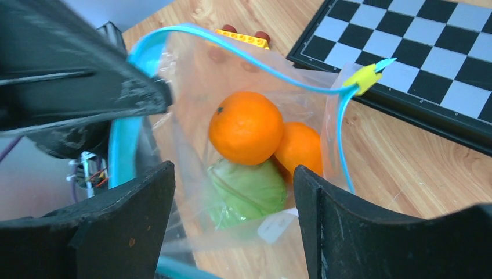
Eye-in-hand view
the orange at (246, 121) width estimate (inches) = 3
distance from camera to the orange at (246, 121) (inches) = 9
